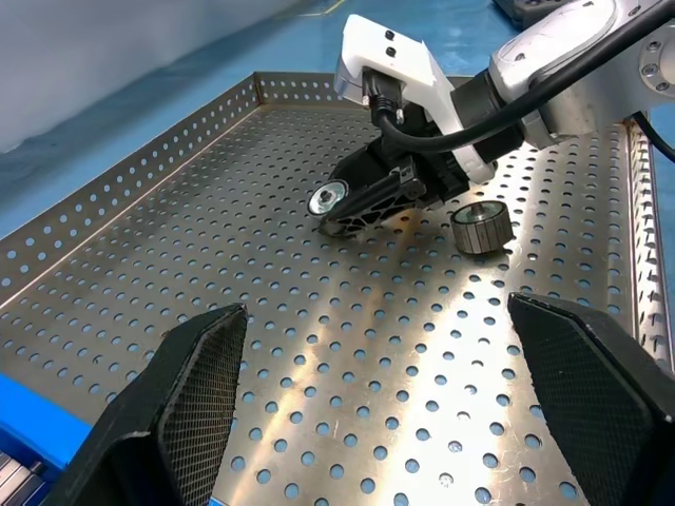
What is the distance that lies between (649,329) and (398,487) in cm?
14.7

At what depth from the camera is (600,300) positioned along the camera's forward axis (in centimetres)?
23.2

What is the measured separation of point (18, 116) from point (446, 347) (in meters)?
0.603

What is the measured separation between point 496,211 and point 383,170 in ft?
0.251

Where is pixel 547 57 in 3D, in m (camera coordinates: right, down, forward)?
(0.106, -0.102, 0.206)

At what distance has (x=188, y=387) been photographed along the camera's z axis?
0.070 m

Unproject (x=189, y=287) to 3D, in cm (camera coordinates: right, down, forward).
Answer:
(-10.4, 1.9, 28.9)

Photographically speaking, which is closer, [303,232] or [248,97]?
[303,232]

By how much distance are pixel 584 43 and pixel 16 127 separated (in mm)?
626

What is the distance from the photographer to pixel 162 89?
61.6 centimetres

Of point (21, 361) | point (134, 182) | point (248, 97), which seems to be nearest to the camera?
point (21, 361)

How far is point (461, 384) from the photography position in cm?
20.8

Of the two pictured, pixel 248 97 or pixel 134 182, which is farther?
pixel 248 97

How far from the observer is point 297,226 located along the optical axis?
32.2 centimetres

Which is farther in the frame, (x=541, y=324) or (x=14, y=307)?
(x=14, y=307)

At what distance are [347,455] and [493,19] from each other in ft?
2.527

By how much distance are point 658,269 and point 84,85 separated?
0.704 metres

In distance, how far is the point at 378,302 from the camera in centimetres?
25.4

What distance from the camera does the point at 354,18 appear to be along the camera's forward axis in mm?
239

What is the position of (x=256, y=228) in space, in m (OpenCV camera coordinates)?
(-0.064, -0.025, 0.327)

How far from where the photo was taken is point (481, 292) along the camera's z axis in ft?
0.813

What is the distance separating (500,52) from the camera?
229mm

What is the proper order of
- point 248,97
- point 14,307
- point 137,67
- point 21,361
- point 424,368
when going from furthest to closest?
point 137,67
point 248,97
point 14,307
point 21,361
point 424,368
